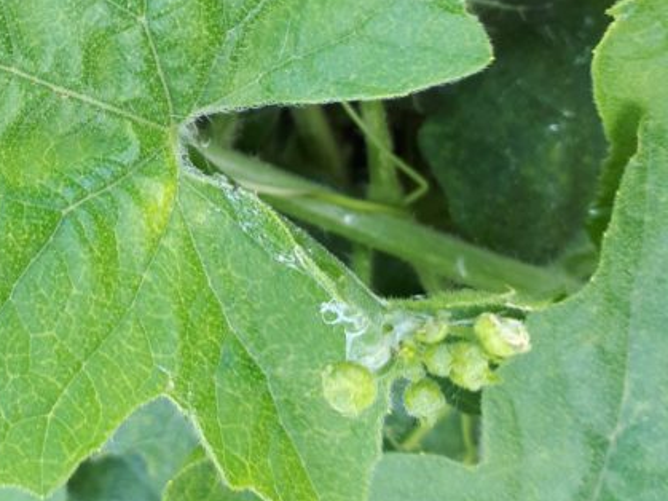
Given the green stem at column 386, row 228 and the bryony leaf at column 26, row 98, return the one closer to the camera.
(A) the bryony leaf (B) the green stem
(A) the bryony leaf

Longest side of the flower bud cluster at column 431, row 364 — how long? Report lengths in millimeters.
21mm.

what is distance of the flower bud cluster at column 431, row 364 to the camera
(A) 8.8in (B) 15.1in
(A) 8.8in

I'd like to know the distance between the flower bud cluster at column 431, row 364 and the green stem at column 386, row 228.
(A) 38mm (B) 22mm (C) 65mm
(A) 38mm

